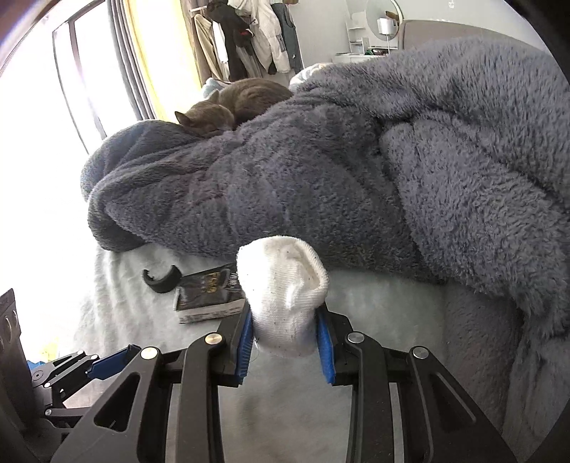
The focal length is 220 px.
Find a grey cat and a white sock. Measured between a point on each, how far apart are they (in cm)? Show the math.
Grey cat: at (232, 103), depth ≈ 39.7 cm
White sock: at (285, 295), depth ≈ 9.4 cm
Gap across the image ≈ 33.9 cm
Depth gap = 39.7 - 9.4 = 30.3 cm
Distance = √(gap across the image² + depth gap²) = √(33.9² + 30.3²) = 45.5 cm
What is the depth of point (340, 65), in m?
0.245
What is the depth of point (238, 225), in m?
0.206
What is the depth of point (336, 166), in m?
0.205
